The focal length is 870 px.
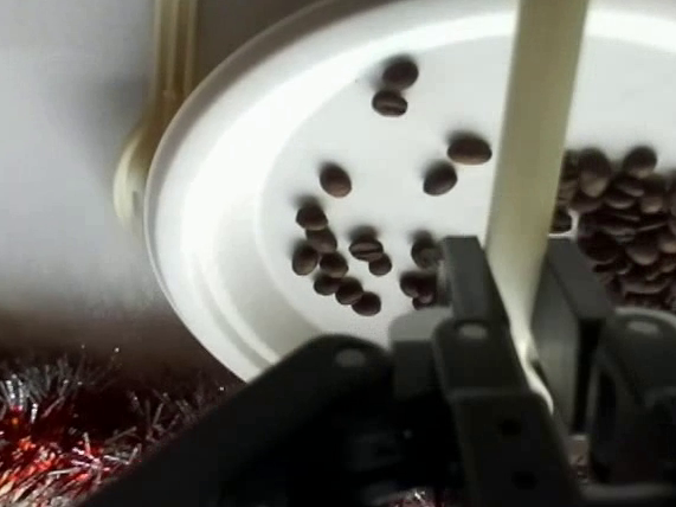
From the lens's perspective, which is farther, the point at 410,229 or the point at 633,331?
the point at 410,229

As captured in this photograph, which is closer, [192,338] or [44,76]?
[44,76]

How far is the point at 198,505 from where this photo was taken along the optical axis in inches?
3.72

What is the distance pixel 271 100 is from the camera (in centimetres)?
20.6

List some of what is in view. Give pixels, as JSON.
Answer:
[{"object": "spoon", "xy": [539, 103]}]

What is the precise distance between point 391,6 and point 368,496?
10.1 cm

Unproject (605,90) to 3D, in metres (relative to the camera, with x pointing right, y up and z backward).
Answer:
(0.065, 0.040, -0.207)

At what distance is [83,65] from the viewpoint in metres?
0.22

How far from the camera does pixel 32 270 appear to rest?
29.9 centimetres

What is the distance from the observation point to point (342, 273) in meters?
0.27

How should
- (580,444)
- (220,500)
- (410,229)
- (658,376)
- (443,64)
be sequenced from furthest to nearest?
(410,229), (443,64), (580,444), (658,376), (220,500)

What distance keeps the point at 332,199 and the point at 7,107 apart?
93 millimetres

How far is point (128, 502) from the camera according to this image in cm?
9.5

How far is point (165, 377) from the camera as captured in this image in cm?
33.9

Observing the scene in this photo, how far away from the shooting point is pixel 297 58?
19.2 centimetres

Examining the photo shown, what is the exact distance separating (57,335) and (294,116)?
15.7cm

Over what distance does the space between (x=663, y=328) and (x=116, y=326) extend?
229mm

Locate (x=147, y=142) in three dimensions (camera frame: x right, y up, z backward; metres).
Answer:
(-0.052, 0.030, -0.237)
